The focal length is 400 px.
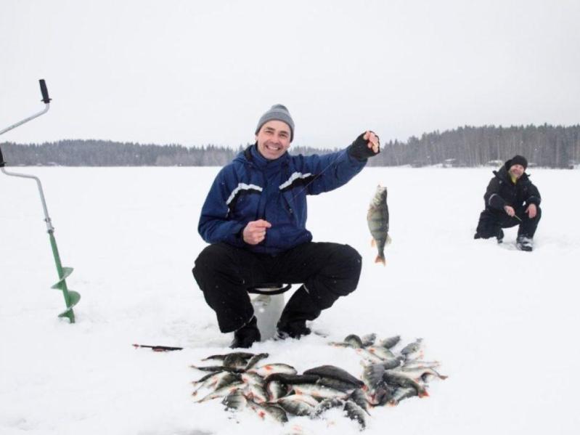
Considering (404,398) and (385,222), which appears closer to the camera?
(404,398)

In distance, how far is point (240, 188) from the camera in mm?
3536

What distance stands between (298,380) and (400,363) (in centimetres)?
83

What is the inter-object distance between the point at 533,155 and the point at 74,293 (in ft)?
263

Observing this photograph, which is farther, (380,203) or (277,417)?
(380,203)

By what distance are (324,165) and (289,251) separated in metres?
0.88

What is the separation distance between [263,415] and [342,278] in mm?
1359

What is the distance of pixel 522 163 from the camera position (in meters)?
7.26

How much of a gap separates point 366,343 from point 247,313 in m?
1.03

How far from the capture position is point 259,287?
344cm

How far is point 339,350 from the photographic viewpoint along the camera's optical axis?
3114mm

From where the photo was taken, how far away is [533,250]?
6790 mm

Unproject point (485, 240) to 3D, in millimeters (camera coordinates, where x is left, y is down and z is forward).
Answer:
(-3778, 434, 7675)

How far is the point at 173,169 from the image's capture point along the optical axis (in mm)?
49405

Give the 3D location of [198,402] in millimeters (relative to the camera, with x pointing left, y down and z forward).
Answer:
(562, 1139, 2501)

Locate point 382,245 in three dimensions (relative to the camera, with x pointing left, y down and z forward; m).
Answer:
(-0.86, 0.25, 3.68)

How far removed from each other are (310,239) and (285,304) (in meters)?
0.66

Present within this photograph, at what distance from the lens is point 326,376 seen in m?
2.66

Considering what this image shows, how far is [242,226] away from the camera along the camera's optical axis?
340 centimetres

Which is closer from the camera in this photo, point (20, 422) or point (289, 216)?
point (20, 422)

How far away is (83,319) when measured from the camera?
3.89 meters
